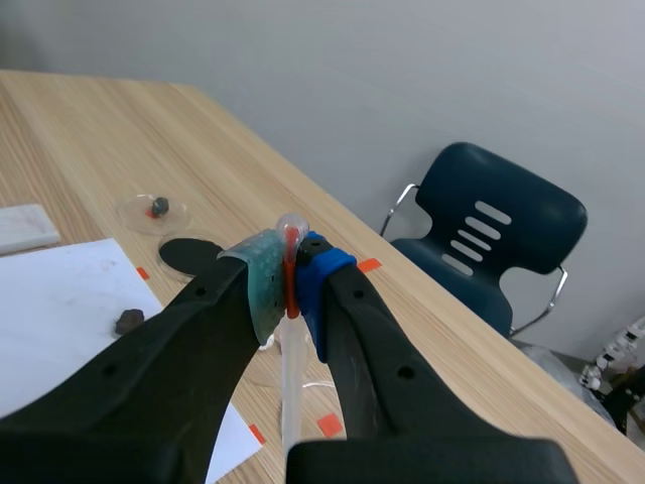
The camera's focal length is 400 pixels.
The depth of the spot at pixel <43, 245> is 16.3 in.
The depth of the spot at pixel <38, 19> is 42.2 in.
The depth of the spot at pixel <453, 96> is 43.3 in.
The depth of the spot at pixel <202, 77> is 45.2 in.
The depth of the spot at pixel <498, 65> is 40.9 in.
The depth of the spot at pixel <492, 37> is 39.7 in.
